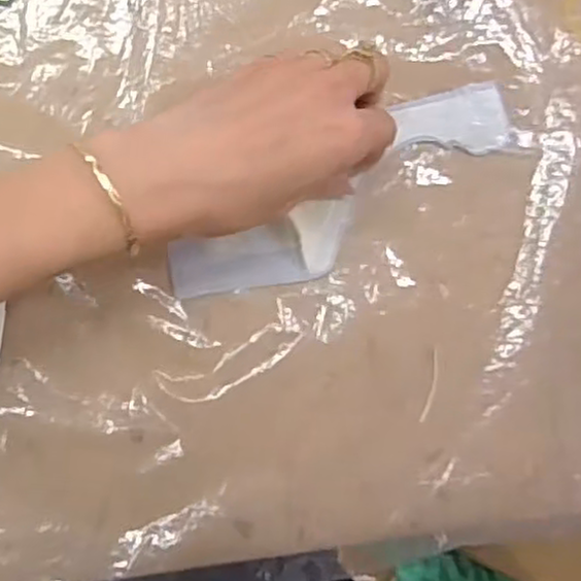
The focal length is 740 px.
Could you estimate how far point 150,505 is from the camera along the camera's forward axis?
1.200 feet

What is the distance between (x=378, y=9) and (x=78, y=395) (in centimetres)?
24.4

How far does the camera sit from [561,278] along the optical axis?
1.331ft

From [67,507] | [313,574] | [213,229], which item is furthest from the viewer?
[313,574]

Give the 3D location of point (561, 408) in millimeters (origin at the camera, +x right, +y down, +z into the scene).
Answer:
(138, 58, 419)

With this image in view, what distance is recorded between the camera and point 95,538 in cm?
35.9

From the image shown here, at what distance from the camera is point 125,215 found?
258 mm

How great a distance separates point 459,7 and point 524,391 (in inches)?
7.89

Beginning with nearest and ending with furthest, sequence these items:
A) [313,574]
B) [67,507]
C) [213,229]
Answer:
1. [213,229]
2. [67,507]
3. [313,574]

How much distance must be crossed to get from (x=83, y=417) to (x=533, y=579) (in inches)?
27.40

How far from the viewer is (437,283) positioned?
15.49 inches

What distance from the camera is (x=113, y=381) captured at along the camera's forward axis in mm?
356

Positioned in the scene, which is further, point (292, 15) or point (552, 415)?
point (552, 415)

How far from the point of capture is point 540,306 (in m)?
0.403

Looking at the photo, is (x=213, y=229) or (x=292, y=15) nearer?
(x=213, y=229)

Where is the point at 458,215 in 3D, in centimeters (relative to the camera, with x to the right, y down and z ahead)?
(8.6, -4.1, 39.6)

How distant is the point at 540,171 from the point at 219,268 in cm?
17.5

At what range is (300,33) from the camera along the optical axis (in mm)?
358

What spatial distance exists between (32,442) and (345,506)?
0.516 feet

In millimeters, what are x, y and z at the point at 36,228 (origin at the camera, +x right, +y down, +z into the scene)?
(-90, -22, 250)

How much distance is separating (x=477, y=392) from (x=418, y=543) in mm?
81

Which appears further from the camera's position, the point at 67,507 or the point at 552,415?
the point at 552,415

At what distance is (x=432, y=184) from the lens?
38.7cm
